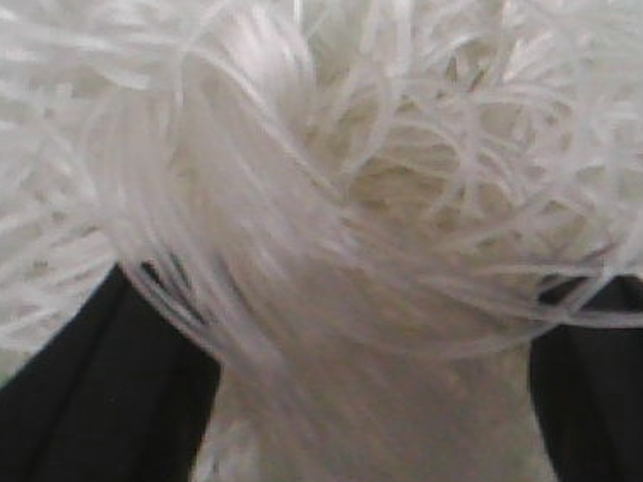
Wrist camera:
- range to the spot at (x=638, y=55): 138 millimetres
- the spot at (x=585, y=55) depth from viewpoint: 134 millimetres
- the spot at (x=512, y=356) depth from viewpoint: 116 millimetres
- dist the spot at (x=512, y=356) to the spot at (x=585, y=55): 53 millimetres
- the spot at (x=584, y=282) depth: 105 millimetres
